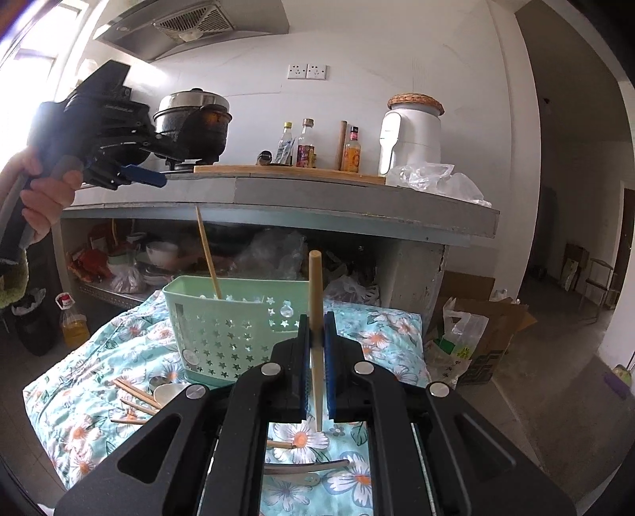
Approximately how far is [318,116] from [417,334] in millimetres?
932

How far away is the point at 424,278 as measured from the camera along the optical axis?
569 mm

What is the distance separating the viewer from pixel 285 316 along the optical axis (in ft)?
1.034

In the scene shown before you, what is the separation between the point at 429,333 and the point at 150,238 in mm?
1351

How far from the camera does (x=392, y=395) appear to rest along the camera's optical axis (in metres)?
0.063

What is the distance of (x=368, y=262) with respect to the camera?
2.666 ft

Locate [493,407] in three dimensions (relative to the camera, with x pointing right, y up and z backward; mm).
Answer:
(831, -673, -746)

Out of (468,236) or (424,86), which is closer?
(468,236)

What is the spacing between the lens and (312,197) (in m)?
0.480

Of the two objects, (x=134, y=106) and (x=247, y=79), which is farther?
(x=247, y=79)

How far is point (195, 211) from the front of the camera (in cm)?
54.3

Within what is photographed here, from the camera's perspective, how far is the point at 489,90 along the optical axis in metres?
0.787

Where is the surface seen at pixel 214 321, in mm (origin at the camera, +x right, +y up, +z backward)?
(-111, -66, -251)

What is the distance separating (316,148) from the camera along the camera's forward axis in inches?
38.26

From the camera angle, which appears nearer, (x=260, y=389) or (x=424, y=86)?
(x=260, y=389)

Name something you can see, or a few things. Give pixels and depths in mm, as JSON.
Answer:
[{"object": "caddy", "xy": [222, 318], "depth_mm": 248}]

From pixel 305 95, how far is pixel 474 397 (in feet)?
5.199

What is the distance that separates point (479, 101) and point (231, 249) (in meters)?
1.416
